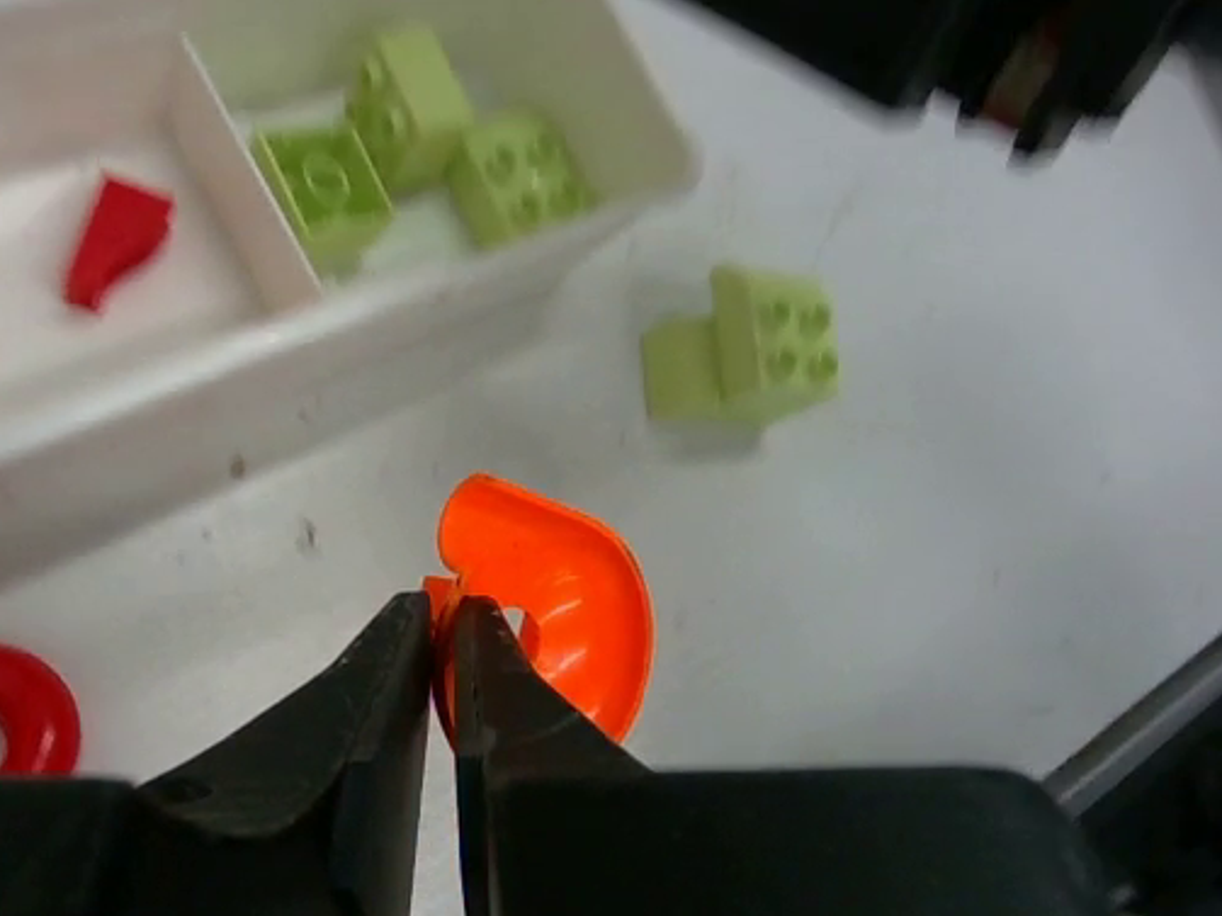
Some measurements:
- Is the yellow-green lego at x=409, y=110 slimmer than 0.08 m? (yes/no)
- Yes
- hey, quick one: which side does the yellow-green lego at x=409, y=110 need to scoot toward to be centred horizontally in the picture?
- Right
